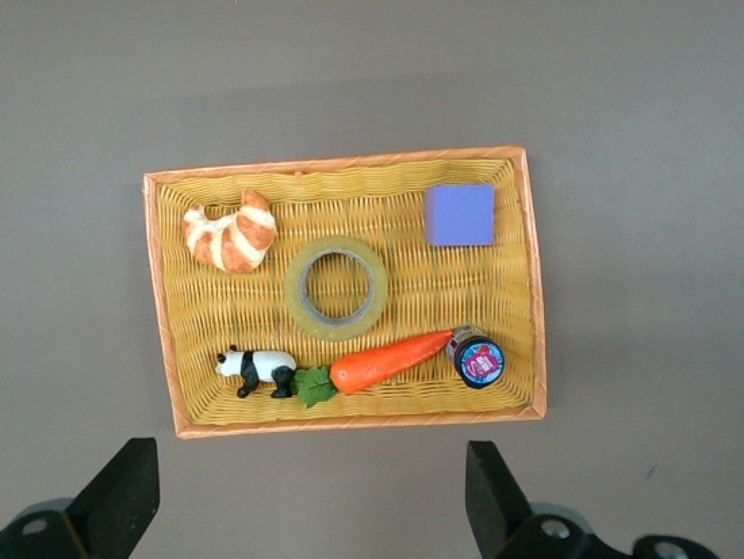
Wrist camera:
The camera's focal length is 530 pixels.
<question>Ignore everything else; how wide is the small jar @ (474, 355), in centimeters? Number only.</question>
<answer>4.6</answer>
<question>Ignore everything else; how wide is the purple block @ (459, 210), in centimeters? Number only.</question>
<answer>6.8</answer>
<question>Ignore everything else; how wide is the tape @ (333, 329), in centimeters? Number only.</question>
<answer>10.9</answer>
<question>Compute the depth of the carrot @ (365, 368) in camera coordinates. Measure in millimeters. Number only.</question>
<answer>578</answer>
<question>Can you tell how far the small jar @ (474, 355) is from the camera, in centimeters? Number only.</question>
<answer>51.5</answer>
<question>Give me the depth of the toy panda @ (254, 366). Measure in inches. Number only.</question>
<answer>23.0</answer>
